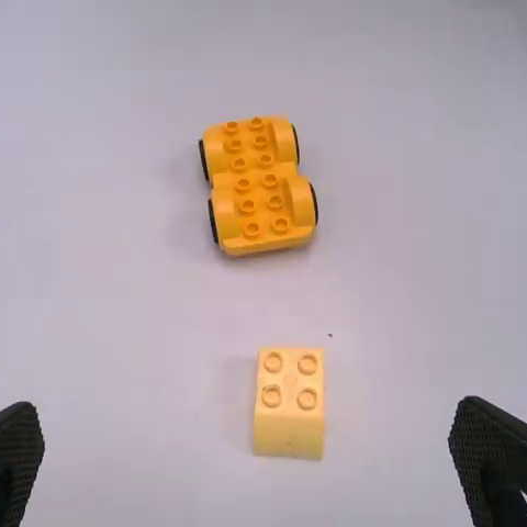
What is the real-world size of the two-by-two studded block at 289,422 at its longest?

about 2.0 inches

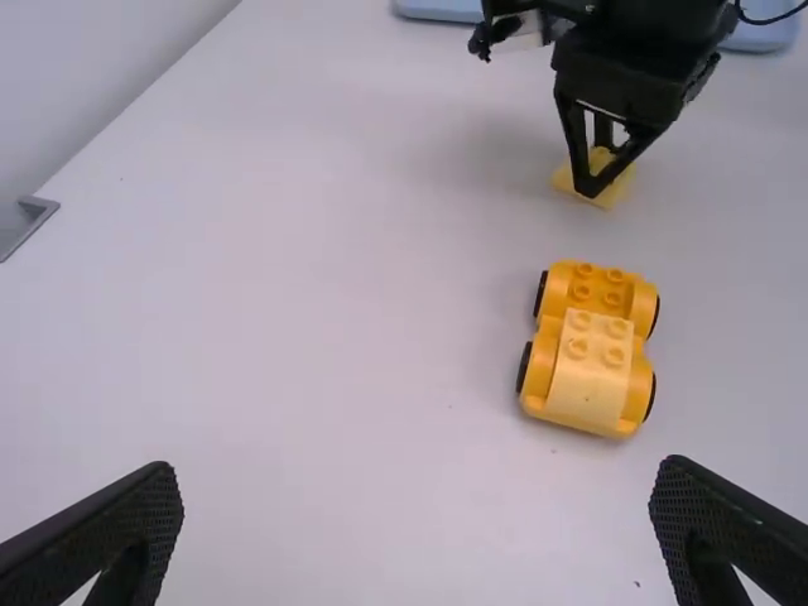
What is the real-world size of the pale yellow studded block at 590,360 at its longest?

about 2.1 inches

